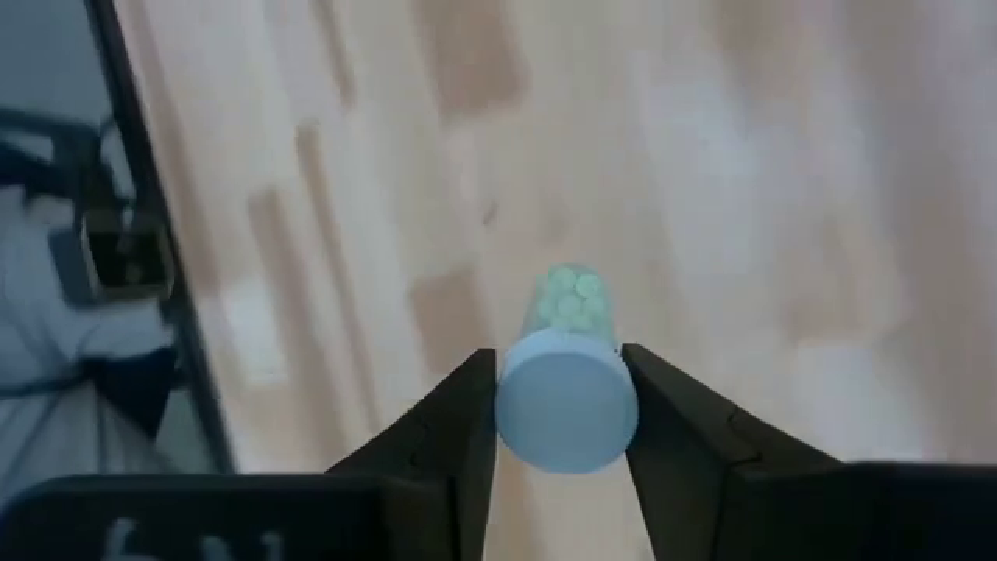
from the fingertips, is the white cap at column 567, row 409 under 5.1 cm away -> yes
